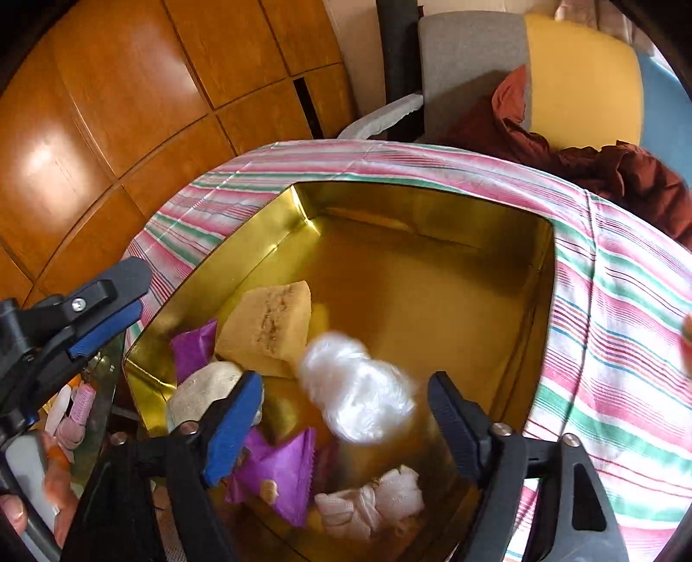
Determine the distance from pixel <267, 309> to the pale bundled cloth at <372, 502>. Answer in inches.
about 5.7 in
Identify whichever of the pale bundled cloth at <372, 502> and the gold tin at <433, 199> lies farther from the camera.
the gold tin
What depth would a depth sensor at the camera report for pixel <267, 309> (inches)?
about 7.5 in
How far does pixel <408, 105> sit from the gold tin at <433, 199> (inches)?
about 27.7 in
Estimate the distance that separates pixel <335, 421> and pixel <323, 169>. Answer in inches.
about 15.4 in
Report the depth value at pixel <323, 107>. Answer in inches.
about 37.0 in
